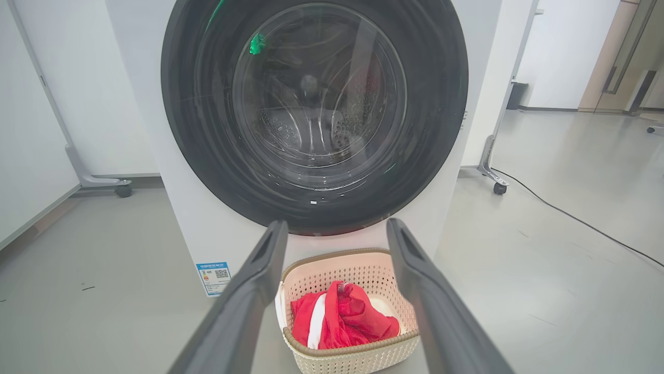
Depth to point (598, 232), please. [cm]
About 89.0 cm.
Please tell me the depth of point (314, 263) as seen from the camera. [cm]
About 54.2 cm.
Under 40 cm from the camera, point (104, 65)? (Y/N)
N.
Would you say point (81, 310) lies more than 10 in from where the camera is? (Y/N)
Y.
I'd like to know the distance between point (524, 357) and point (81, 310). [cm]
About 97.0 cm.
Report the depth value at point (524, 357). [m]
About 0.496 m.
